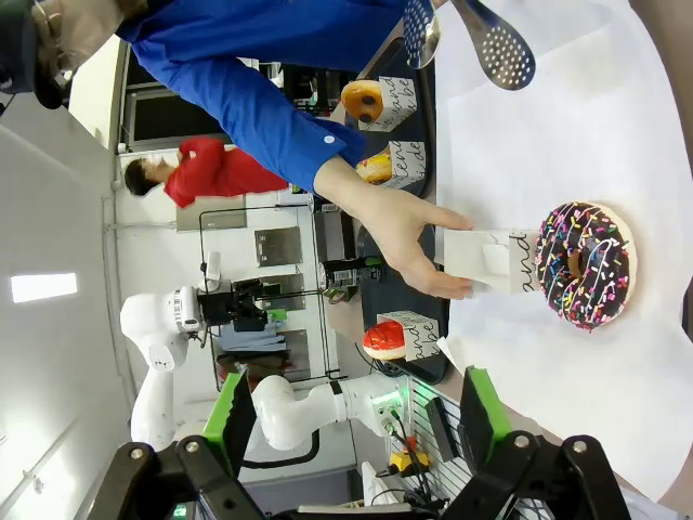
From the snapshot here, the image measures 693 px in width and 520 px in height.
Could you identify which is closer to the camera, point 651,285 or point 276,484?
point 651,285

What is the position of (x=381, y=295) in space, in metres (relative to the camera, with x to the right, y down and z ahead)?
(0.066, 0.053, 0.754)

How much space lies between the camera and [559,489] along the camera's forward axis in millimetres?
77

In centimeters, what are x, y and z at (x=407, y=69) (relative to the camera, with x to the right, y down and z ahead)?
(9.2, -30.3, 54.3)

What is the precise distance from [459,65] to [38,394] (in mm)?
3238

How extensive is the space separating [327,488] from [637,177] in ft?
16.951

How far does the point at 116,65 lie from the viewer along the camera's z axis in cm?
361.3

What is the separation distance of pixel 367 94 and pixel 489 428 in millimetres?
547

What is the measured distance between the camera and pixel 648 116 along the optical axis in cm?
19.9

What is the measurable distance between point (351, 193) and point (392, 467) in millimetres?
867

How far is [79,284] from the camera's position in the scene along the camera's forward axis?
309.2 centimetres

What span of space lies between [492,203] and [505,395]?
200mm

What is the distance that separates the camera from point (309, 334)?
4486 millimetres

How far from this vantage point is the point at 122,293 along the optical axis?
4057 mm

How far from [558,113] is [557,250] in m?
0.121

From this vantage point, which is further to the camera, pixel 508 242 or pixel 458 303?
pixel 458 303

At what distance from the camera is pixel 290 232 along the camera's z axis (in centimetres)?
453.3

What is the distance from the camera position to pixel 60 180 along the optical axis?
2.760 m

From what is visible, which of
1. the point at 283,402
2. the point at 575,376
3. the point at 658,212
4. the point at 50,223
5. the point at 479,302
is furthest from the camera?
the point at 50,223

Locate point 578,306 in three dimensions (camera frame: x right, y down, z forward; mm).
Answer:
(167, 28, 249)

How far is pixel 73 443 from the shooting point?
8.170 feet

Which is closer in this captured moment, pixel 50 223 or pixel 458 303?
pixel 458 303

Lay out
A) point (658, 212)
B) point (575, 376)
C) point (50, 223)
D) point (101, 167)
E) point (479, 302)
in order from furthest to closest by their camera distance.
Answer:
point (101, 167) → point (50, 223) → point (479, 302) → point (575, 376) → point (658, 212)
